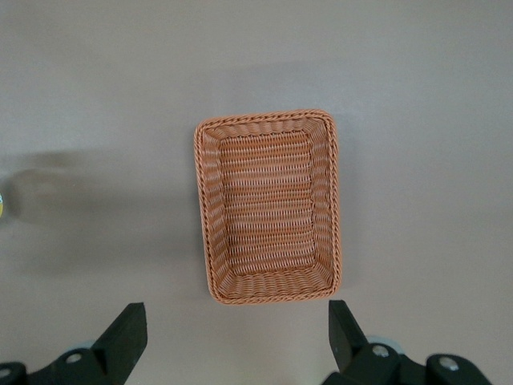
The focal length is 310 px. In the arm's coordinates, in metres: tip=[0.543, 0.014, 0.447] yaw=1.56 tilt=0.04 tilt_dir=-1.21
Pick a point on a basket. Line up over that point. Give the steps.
Basket: at (266, 166)
Where the gripper would land: (259, 194)
Gap right in the image: about 0.013 m
Gap up in the image: about 0.054 m
Image right, in the arm's axes = (cos(yaw), sin(yaw)) = (cos(1.56), sin(1.56)) = (0.011, 1.000)
Image up, in the arm's axes = (-sin(yaw), cos(yaw)) = (-1.000, 0.011)
Move = gap right * image right + gap up * image up = 0.013 * (0.011, 1.000) + 0.054 * (-1.000, 0.011) = (-0.054, 0.014) m
Target = tip + move = (0.543, 0.014) + (-0.054, 0.014) = (0.489, 0.028) m
Distance to move = sqrt((-0.054)^2 + 0.014^2) = 0.056 m
Lined up already (within 0.02 m)? 0.056 >= 0.02, so no
